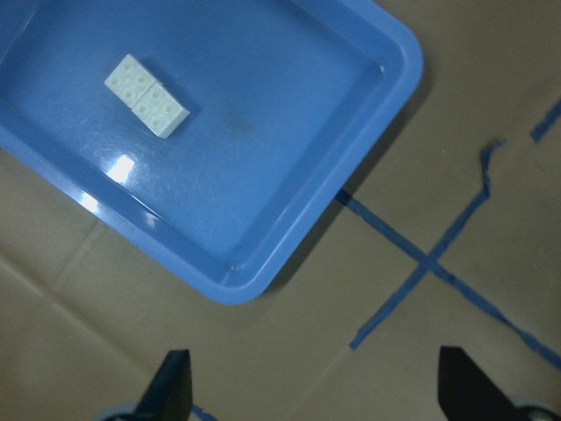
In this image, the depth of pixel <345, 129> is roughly 34.5 cm.
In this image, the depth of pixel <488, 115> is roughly 33.8 cm.
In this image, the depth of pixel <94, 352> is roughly 38.0 cm.
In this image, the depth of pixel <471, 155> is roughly 34.2 cm.
